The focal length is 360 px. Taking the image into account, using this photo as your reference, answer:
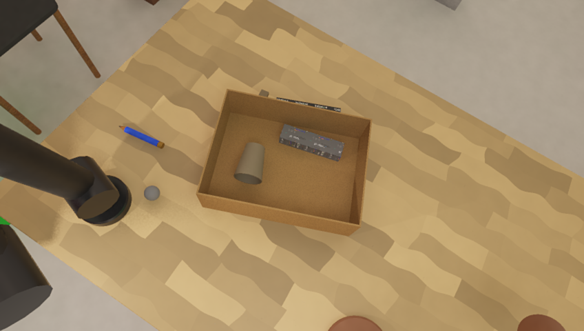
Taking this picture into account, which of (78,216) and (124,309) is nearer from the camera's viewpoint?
(78,216)

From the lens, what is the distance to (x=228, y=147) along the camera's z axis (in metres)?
1.03

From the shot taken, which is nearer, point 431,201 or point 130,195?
point 130,195

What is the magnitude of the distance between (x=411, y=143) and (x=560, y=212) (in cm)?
47.4

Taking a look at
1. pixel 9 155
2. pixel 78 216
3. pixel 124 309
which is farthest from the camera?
pixel 124 309

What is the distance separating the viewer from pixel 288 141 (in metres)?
1.02

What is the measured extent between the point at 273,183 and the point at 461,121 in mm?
636

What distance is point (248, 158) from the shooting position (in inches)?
37.42

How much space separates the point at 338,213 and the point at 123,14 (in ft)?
5.58

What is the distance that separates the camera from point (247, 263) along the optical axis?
3.029ft

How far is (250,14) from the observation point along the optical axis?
122.3cm

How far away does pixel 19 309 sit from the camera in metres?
0.48

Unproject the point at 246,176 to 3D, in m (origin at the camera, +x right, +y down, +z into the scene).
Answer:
(-0.126, 0.031, 0.999)

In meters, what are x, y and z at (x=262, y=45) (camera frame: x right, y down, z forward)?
(-0.096, -0.392, 1.182)

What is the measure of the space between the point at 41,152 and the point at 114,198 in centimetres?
24.2

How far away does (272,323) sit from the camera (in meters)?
0.88

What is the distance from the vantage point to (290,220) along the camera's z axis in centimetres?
92.7

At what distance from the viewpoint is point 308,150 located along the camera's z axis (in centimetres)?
104.2

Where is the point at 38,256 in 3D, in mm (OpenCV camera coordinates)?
(-1029, 371, 1471)

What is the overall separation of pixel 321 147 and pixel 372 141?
0.570 feet

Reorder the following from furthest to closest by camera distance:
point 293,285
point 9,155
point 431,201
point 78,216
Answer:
point 431,201 → point 293,285 → point 78,216 → point 9,155

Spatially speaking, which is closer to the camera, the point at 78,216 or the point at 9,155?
the point at 9,155

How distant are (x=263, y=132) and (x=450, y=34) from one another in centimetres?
163.5
